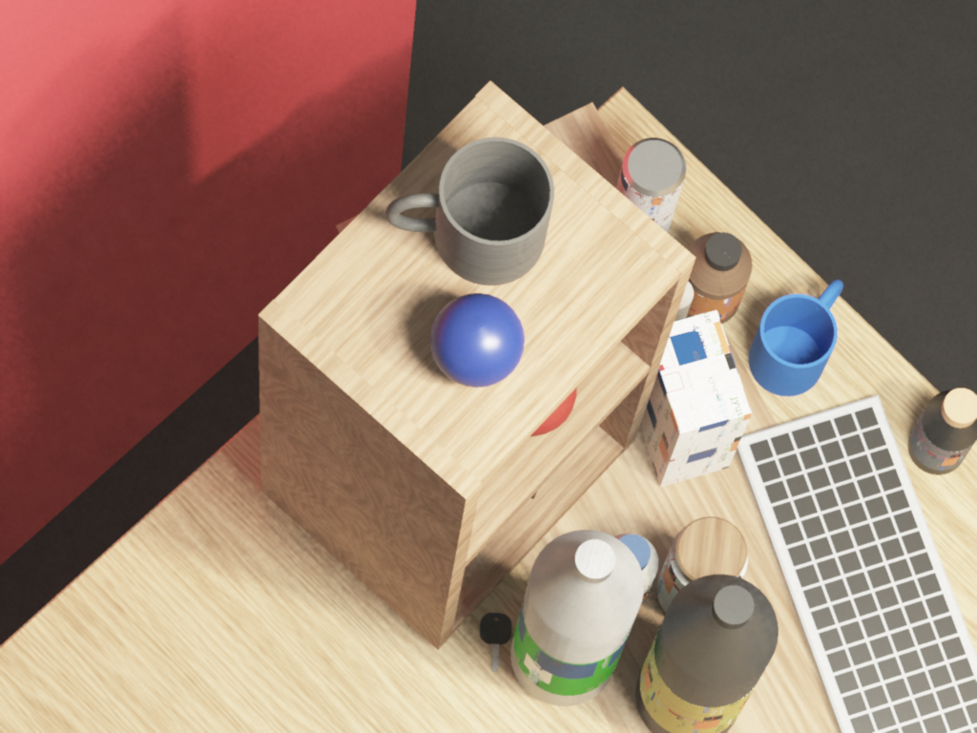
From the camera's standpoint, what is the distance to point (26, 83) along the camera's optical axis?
277.7 cm

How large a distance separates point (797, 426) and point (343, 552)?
0.402 metres

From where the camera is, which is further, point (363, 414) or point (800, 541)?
point (800, 541)

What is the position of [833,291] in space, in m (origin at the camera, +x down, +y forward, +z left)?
(-0.063, 2.985, -0.289)

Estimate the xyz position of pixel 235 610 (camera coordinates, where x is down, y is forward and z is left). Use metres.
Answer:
(0.202, 2.944, 0.210)

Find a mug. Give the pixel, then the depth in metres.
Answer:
(486, 211), 2.567 metres

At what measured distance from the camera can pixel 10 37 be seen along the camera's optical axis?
2679mm

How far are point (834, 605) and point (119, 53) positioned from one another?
0.744 metres

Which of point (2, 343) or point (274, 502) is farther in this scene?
point (2, 343)

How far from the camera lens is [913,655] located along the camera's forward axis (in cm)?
294.7

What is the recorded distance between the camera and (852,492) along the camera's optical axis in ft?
9.801

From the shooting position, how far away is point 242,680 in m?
2.927

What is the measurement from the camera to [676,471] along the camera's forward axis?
9.727 feet

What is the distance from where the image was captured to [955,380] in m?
3.934

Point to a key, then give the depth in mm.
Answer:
(495, 634), 2947 mm

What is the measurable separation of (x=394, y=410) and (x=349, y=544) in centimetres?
38.4

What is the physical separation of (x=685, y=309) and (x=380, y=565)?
13.44 inches

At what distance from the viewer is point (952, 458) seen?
2.967 meters

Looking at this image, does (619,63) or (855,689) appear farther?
(619,63)
